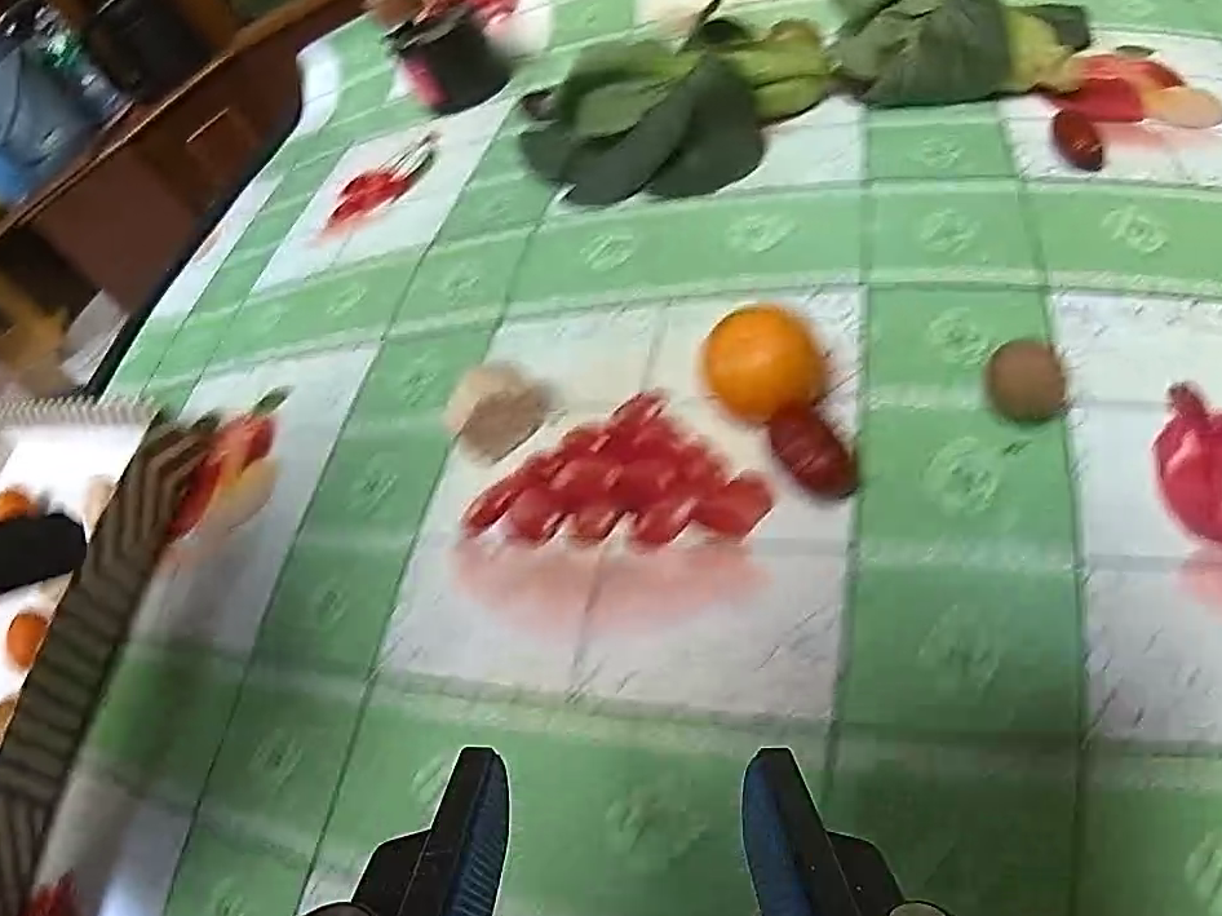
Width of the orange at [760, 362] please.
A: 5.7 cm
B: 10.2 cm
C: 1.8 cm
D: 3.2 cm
D
